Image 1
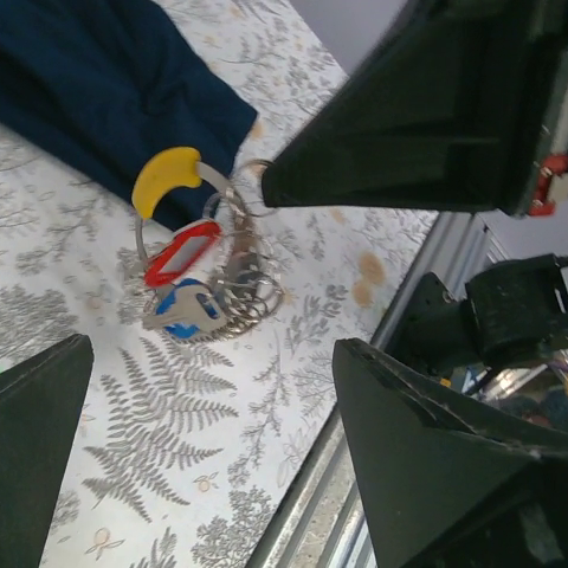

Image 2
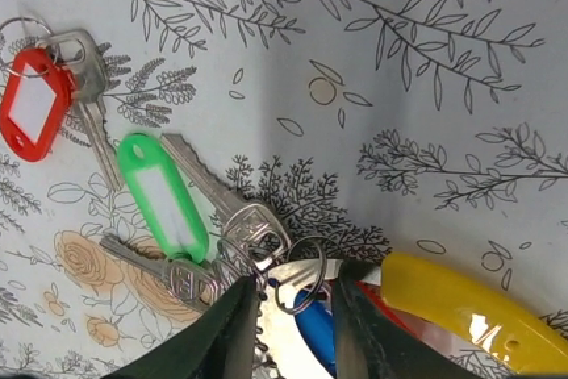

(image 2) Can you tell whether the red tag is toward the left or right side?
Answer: left
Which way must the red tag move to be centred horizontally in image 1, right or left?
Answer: right
